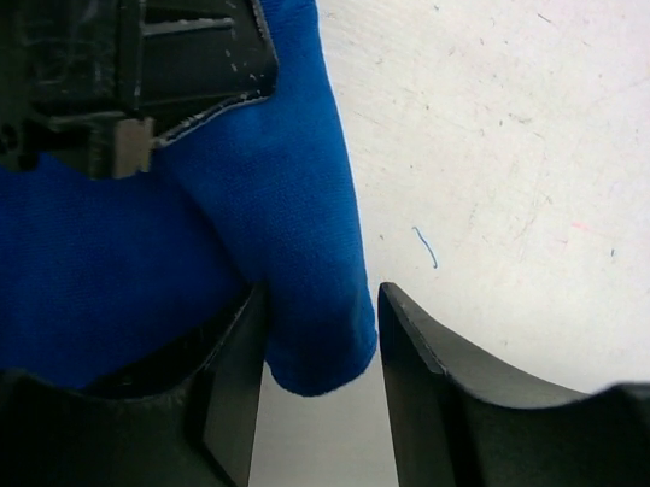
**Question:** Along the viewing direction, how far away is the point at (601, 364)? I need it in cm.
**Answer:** The point at (601, 364) sits about 28.5 centimeters away.

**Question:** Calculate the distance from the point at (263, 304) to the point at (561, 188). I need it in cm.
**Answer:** About 20.2 centimeters apart.

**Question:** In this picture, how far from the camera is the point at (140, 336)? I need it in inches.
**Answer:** Approximately 6.5 inches.

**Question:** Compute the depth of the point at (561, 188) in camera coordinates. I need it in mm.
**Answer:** 265 millimeters from the camera.

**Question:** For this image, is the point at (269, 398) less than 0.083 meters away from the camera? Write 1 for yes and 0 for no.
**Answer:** 0

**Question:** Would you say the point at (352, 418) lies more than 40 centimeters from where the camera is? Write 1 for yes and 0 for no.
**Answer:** 0

